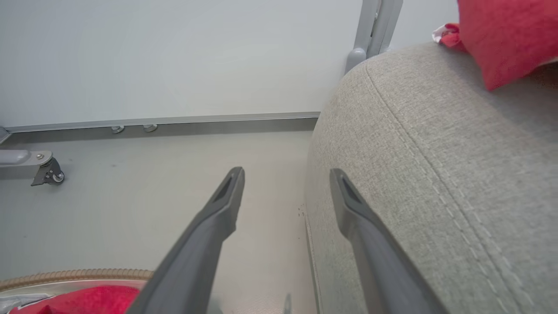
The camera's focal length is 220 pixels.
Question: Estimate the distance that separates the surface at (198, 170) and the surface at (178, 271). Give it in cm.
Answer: 54.6 cm

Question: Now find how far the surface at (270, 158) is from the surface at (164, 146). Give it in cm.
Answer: 32.3 cm

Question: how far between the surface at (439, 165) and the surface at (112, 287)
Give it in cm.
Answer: 37.2 cm

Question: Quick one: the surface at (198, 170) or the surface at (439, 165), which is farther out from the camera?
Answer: the surface at (198, 170)

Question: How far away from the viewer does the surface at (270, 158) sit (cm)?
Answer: 59.4 cm

